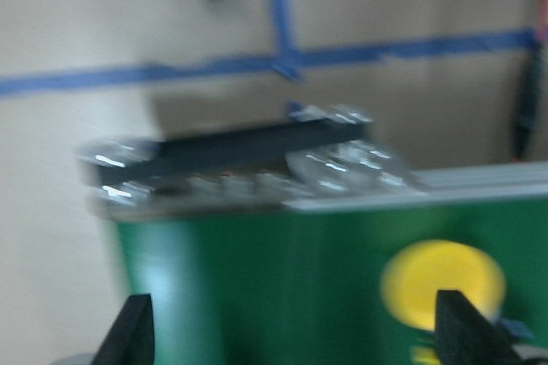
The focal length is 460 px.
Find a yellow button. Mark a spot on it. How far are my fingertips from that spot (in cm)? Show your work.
Where the fingertips would meet: pixel (290, 302), depth: about 16.0 cm
Yellow button: pixel (432, 265), depth: about 18.9 cm
Ahead = object depth - fingertip depth = 18.9 - 16.0 = 2.9 cm
Right of the fingertips: about 6.0 cm
Down from the fingertips: about -0.5 cm
Total distance = sqrt(ahead^2 + right^2 + down^2) = sqrt(2.9^2 + 6.0^2 + (-0.5)^2) = 6.7 cm
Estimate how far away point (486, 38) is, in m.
0.231
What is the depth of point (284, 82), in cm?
23.9
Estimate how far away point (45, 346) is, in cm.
29.6
